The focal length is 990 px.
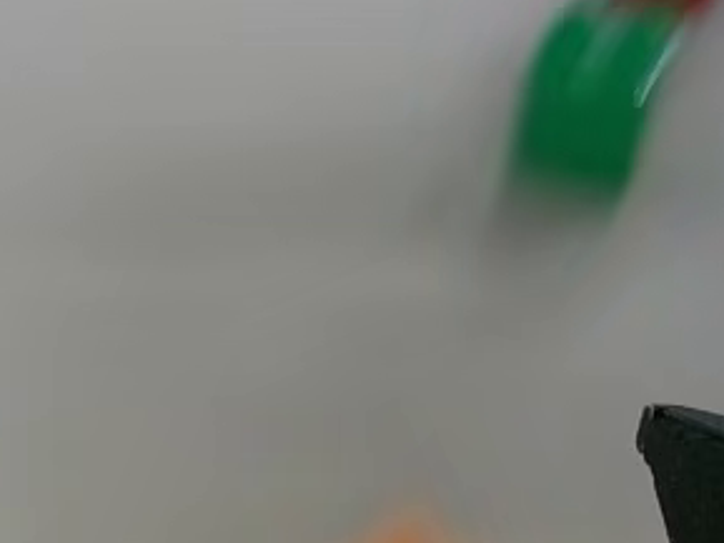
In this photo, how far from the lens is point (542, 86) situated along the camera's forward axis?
0.290 metres

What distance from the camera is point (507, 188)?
0.277m

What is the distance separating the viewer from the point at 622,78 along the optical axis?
0.284 meters

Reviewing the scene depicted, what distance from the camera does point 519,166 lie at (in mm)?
285
